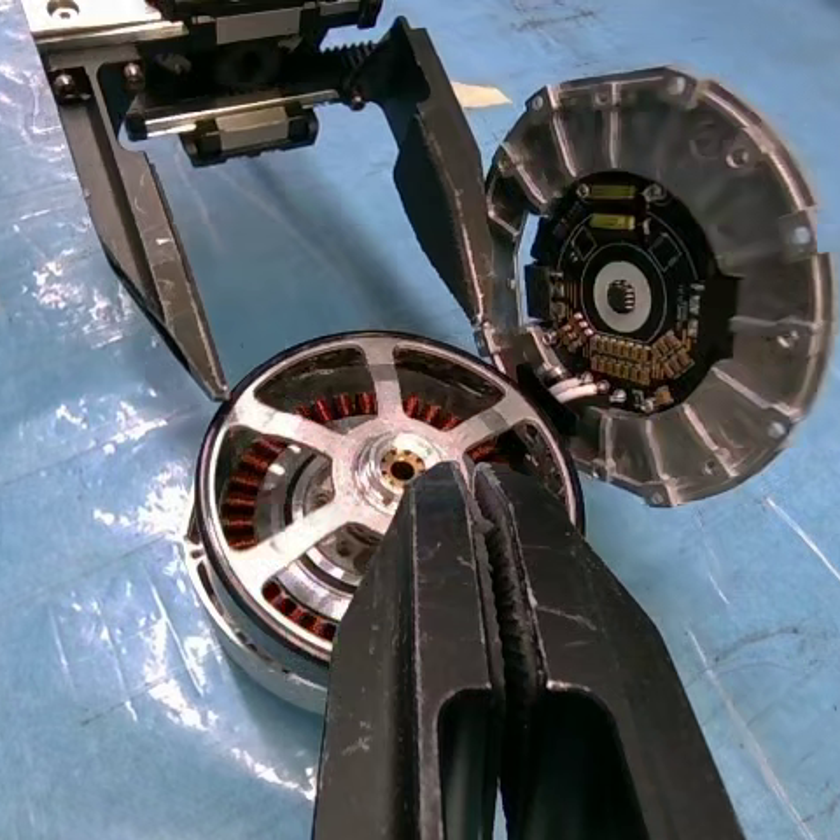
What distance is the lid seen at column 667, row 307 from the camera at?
Depth: 0.139 m.
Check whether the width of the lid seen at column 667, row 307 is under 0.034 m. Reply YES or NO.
NO.
